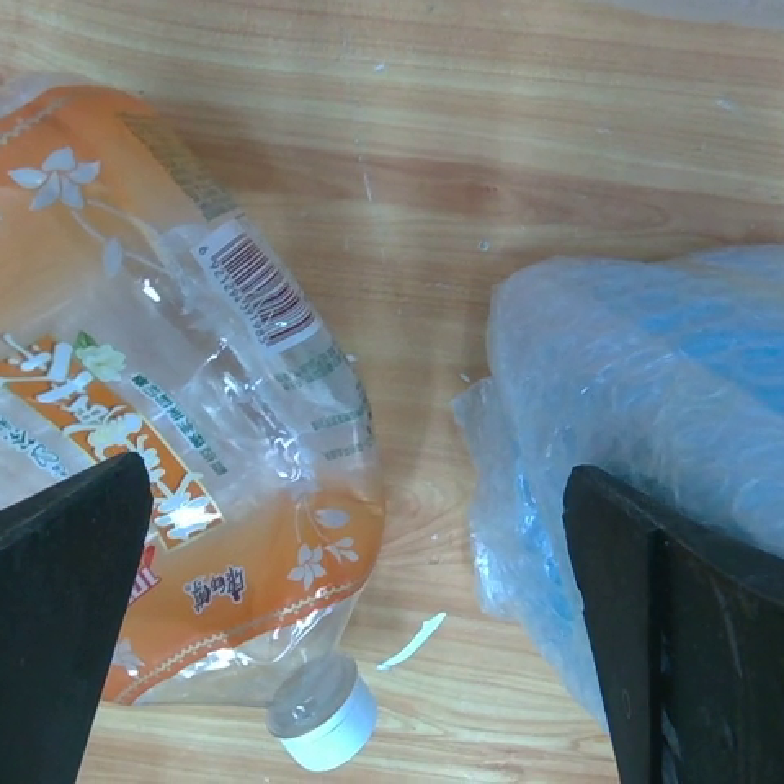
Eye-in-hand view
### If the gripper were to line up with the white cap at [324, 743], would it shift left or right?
left

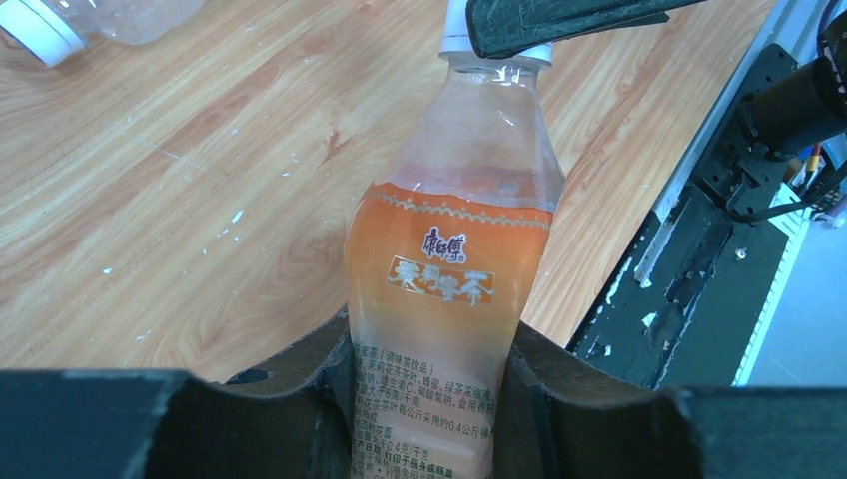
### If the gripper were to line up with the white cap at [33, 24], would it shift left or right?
left

